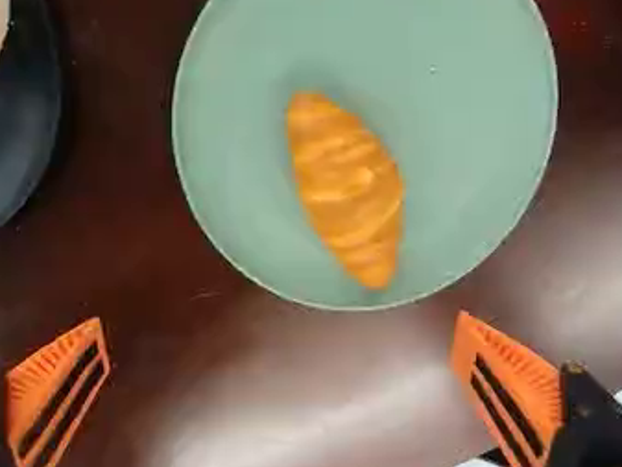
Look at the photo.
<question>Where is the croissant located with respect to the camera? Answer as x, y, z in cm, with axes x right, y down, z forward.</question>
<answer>4.2, -3.4, 27.7</answer>
